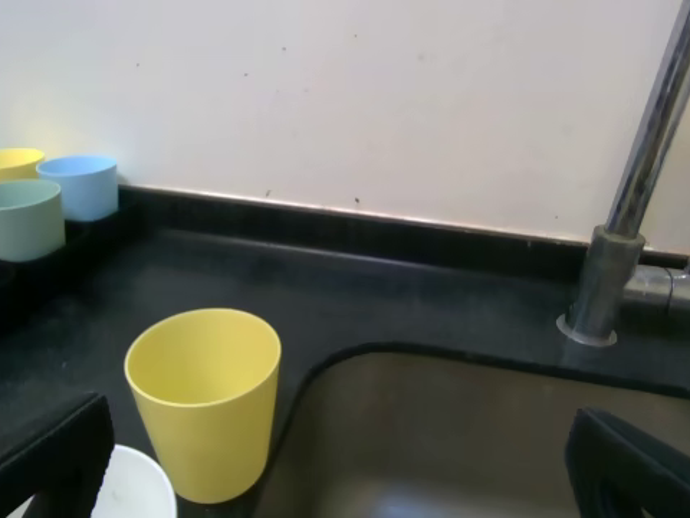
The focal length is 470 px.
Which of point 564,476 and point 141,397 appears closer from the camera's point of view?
point 141,397

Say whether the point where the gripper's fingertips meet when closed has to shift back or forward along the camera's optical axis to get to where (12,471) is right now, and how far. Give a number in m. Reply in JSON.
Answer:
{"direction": "back", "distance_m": 0.030}

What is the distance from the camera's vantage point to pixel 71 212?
0.454 m

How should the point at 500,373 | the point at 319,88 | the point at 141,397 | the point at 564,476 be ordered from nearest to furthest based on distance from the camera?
the point at 141,397, the point at 564,476, the point at 500,373, the point at 319,88

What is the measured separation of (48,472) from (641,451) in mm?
94

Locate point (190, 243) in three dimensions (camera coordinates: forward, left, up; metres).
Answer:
(0.510, 0.168, 0.016)

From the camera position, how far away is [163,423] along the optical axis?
215mm

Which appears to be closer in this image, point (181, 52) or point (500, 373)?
point (500, 373)

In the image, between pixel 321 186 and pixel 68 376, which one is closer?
pixel 68 376

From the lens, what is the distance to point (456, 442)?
0.972ft

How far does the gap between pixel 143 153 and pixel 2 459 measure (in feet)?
1.651

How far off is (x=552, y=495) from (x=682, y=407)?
0.141 m

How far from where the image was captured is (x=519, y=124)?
1.416 ft

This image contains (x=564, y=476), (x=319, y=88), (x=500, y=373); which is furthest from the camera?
(x=319, y=88)

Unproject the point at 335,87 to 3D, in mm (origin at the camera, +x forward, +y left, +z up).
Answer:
(449, 9, 164)

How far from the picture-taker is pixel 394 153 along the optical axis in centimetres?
46.6

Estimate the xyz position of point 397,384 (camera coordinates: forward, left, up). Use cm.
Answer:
(33.7, -3.8, -9.0)

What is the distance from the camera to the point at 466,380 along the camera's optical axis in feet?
1.124

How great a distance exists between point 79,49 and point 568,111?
48.4 centimetres

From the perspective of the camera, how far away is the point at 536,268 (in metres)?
0.464

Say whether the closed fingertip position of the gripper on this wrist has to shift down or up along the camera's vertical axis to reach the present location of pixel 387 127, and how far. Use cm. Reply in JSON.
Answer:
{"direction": "up", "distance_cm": 15.8}

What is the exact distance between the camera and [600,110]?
16.26 inches

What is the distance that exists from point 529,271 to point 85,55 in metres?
0.503

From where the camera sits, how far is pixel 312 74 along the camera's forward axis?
1.470 ft

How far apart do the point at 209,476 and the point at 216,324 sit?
79 mm

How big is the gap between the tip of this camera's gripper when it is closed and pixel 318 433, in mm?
216

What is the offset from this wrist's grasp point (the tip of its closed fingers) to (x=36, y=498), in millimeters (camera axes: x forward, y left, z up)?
(-24, 50, -7)
